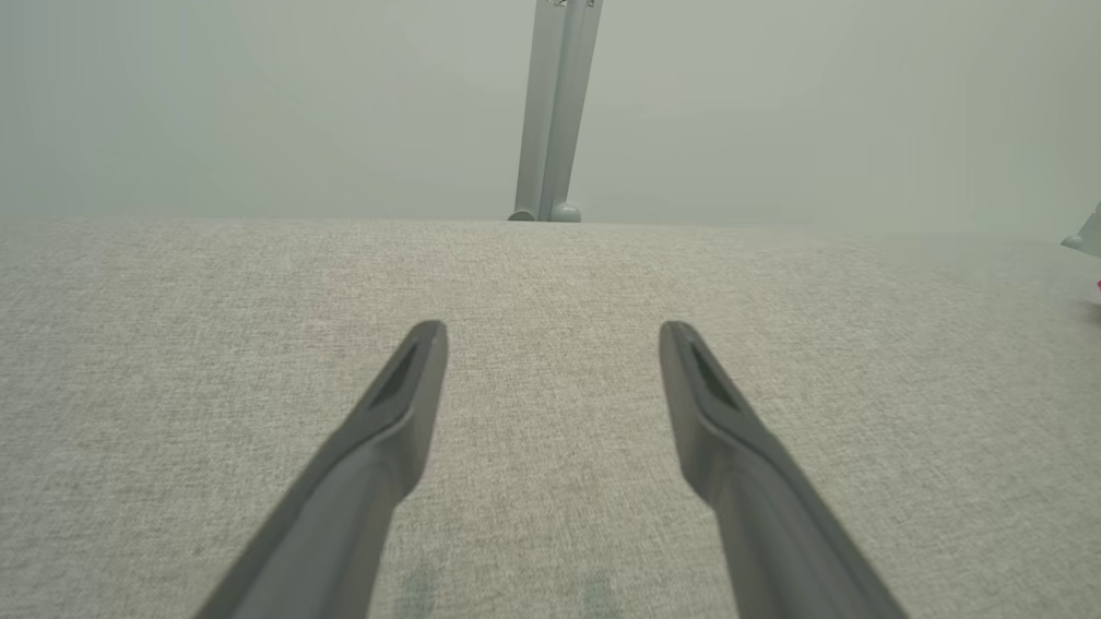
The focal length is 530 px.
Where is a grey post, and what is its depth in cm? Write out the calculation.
Position in the image: (558, 76)
Opposite edges: (527, 73), (589, 80)
Apparent size = sqrt((589 - 527)^2 + (80 - 73)^2) = 62 px
True size: about 7.2 cm
Distance = focal length * true size / apparent size = 530 * 7.2 / 62 = 61.5 cm
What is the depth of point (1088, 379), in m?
0.266
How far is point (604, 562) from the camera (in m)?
0.149
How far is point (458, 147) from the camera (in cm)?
60.3
